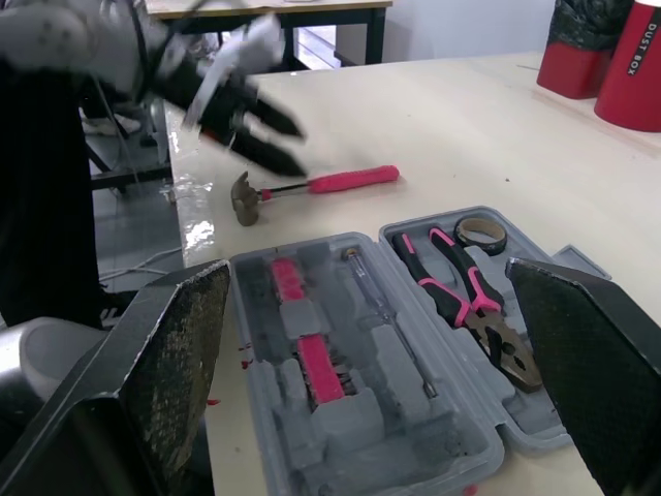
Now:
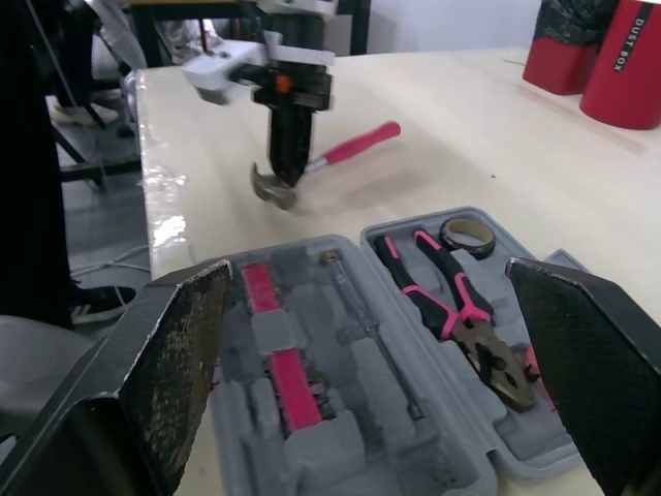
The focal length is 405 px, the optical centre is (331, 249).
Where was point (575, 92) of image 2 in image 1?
[590, 96]
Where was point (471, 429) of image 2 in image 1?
[481, 405]
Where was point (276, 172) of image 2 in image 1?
moved
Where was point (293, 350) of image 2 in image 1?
[318, 335]
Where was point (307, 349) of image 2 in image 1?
[330, 334]
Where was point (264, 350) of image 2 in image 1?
[292, 335]
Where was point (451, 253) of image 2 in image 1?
[465, 249]
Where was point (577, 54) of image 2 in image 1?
[591, 59]
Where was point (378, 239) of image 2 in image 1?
[395, 236]
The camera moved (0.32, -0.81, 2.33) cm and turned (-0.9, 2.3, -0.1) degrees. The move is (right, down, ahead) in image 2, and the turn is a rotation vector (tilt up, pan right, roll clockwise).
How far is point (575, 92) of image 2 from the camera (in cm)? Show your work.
Same point in image 1: (590, 96)
Lens distortion: small
With the camera's turn undone = (590, 96) rotated by (0.9, -2.3, 0.1) degrees = (569, 93)
Disparity in x = 569 - 575 = -6 px, too small to triangulate
Estimated depth ≈ 64.3 cm
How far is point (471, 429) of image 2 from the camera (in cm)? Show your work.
Same point in image 1: (481, 405)
Lens distortion: small
With the camera's turn undone = (481, 405) rotated by (0.9, -2.3, 0.1) degrees = (462, 396)
Disparity in y = 396 - 429 = -33 px
Pixels from centre = 396 - 249 = 147 px
Depth = (focal length × move down - pixels from centre × move ahead) / disparity = (405 × (-0.81) - 147 × 2.33) / (-33) = (-328.05 - 342.51) / (-33) = -670.56 / (-33) = 20.3 cm
